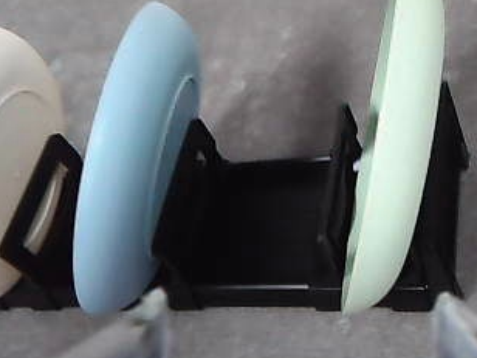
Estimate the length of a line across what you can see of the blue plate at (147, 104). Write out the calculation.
True size: about 17.9 cm
Edges: (94, 312), (174, 10)
Apparent size = sqrt((174 - 94)^2 + (312 - 10)^2) = 312 px
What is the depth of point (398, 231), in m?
0.307
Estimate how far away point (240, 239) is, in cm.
50.0
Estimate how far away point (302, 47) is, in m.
0.601
